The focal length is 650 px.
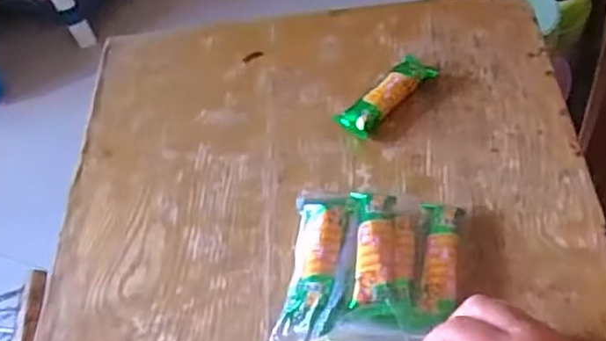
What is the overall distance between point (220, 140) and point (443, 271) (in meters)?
0.220

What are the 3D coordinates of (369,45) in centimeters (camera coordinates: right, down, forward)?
(6.0, -11.2, 57.9)

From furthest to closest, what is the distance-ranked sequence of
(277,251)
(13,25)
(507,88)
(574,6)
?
(13,25) → (574,6) → (507,88) → (277,251)

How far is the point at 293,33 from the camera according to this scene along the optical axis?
1.966ft

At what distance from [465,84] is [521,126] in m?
0.062

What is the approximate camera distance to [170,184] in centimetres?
52.5

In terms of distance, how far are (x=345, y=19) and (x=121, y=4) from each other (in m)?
1.042

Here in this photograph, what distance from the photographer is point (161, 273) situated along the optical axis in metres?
0.479

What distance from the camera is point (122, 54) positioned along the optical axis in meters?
0.622

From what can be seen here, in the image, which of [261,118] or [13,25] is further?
[13,25]

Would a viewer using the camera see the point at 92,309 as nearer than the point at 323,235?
No

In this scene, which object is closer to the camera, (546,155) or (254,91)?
(546,155)

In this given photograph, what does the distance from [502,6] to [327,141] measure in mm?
216

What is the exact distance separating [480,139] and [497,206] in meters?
0.061

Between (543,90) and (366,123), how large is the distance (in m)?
0.150

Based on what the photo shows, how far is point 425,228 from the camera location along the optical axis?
0.457 meters

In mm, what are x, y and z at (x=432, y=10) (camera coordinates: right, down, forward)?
(120, -150, 596)

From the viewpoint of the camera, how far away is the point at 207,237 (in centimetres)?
49.0

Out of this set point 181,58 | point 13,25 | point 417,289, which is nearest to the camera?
point 417,289

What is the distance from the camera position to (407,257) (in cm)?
43.2

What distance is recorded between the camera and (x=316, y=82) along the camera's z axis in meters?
0.558

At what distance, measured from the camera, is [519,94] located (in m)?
0.519

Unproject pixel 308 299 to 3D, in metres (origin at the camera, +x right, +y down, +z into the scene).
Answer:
(0.004, 0.080, 0.409)
